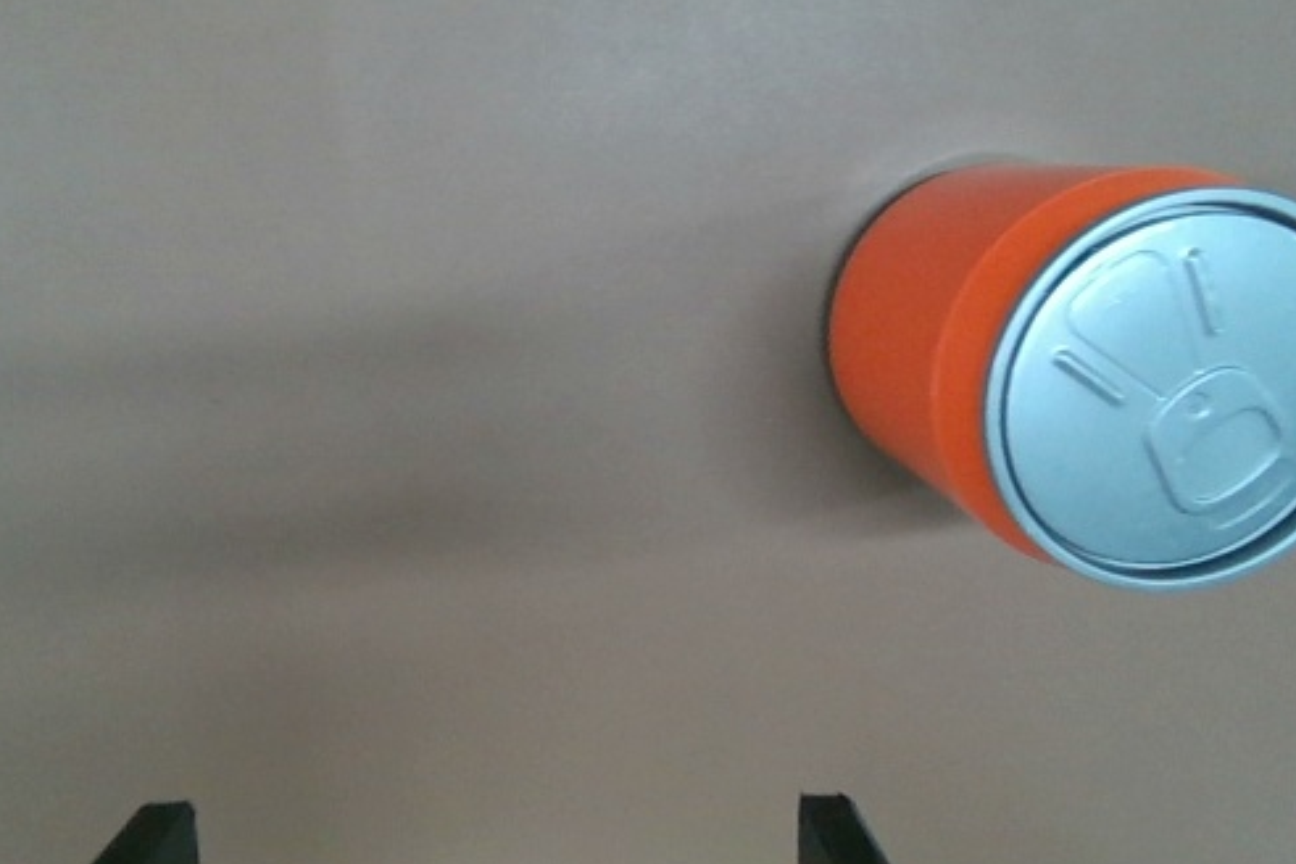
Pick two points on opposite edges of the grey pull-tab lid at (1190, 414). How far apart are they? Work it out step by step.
True span ≈ 16.2 cm
Endpoints: (1190, 193), (1190, 583)
Span in pixels = 583 - 193 = 390 px
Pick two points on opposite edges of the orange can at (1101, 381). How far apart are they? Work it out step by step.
True span ≈ 16.4 cm
Endpoints: (1043, 556), (1173, 166)
Span in pixels = sqrt((1173 - 1043)^2 + (556 - 166)^2) = 411 px
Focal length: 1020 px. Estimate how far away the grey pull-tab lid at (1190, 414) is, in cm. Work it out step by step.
Distance from the camera = focal length * true span / span in pixels = 1020 * 16.2 / 390 = 42.4 cm
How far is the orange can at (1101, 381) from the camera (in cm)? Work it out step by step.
Distance from the camera = focal length * true span / span in pixels = 1020 * 16.4 / 411 = 40.7 cm
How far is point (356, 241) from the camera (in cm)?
58.4
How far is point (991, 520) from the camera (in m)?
0.443
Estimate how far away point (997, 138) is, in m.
0.574
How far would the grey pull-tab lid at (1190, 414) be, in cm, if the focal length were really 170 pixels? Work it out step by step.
Distance from the camera = focal length * true span / span in pixels = 170 * 16.2 / 390 = 7.1 cm
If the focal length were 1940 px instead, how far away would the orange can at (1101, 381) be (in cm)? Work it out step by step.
Distance from the camera = focal length * true span / span in pixels = 1940 * 16.4 / 411 = 77.4 cm
